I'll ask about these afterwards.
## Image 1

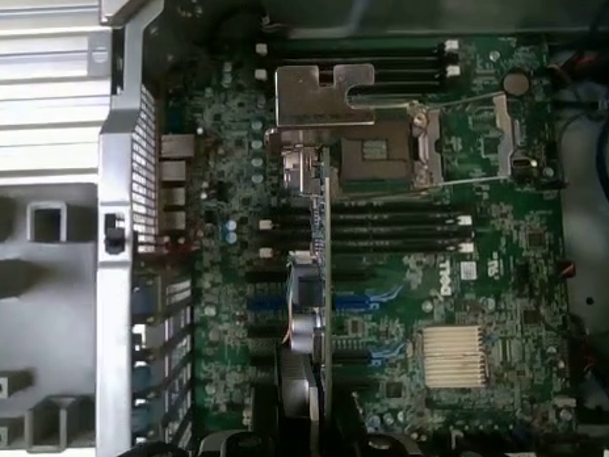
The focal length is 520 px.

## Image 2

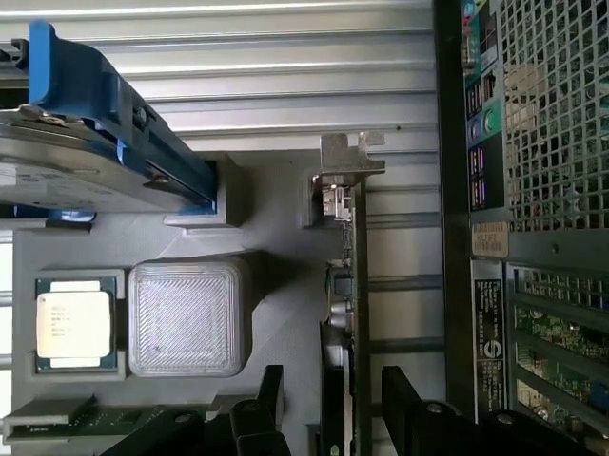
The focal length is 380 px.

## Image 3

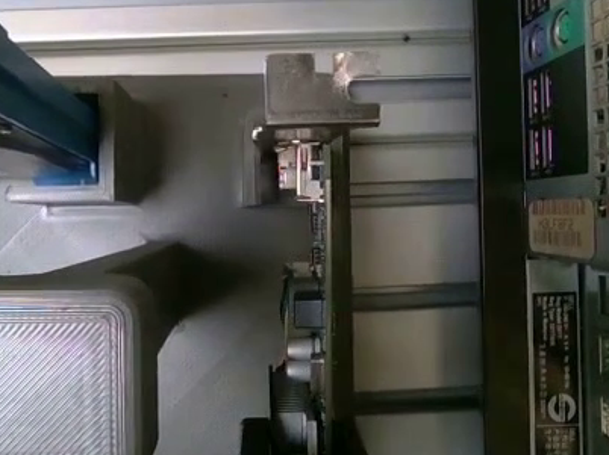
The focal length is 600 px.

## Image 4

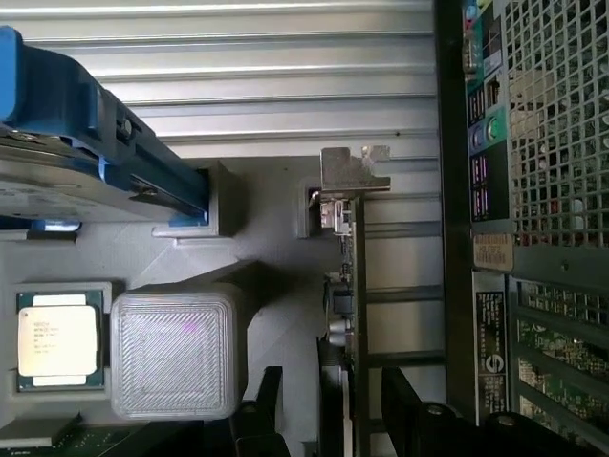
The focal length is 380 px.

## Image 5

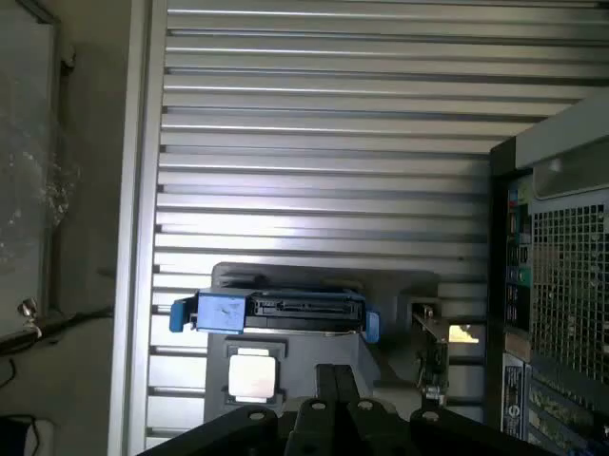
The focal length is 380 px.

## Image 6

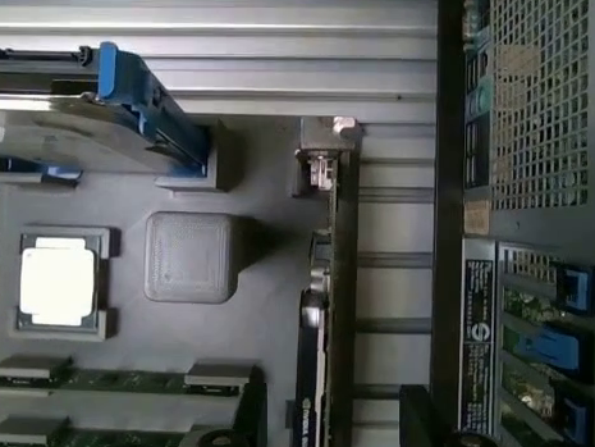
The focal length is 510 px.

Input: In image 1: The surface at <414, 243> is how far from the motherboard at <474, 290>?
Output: 2.3 in
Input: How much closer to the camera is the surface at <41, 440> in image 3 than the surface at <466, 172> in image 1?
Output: 13.3 in
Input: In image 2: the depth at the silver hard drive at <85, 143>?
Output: 3.8 in
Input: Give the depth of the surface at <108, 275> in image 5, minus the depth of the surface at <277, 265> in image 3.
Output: 38.3 in
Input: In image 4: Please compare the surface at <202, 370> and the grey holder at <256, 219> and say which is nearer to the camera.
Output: the surface at <202, 370>
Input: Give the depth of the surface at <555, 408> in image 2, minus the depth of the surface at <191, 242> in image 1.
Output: -7.0 in
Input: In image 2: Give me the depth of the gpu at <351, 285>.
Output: 6.2 in
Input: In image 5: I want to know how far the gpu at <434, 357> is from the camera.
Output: 11.7 in
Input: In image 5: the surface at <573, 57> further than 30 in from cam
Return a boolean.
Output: false
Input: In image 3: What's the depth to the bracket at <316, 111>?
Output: 5.0 in
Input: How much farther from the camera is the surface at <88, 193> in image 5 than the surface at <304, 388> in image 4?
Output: 38.8 in
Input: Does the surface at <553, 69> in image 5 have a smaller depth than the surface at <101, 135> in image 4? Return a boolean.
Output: false
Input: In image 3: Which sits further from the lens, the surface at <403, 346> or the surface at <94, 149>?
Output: the surface at <403, 346>
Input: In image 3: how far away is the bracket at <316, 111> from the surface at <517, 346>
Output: 5.2 in
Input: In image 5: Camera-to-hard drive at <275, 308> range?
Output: 8.2 in
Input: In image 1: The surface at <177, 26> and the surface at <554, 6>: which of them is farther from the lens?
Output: the surface at <554, 6>
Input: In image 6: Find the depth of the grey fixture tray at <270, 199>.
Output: 11.8 in
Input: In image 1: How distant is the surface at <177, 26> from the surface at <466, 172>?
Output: 9.5 in
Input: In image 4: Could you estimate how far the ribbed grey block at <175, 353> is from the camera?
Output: 3.1 in
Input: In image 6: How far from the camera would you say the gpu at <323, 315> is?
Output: 8.9 in
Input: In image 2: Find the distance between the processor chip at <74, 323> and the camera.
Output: 8.3 in
